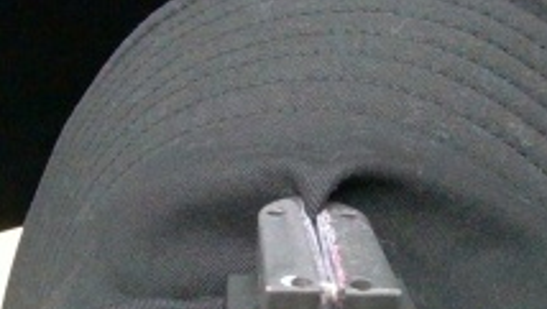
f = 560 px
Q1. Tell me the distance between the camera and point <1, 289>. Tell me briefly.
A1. The camera depth at point <1, 289> is 0.520 m.

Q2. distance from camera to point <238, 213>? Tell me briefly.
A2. The range from the camera to point <238, 213> is 0.117 m.

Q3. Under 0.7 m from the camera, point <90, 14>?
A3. no

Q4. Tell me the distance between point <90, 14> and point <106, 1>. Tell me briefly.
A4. The estimated distance from point <106, 1> to point <90, 14> is 0.042 m.

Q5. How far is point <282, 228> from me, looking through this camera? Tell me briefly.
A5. The distance from the camera to point <282, 228> is 0.098 m.

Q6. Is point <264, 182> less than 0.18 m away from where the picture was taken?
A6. yes

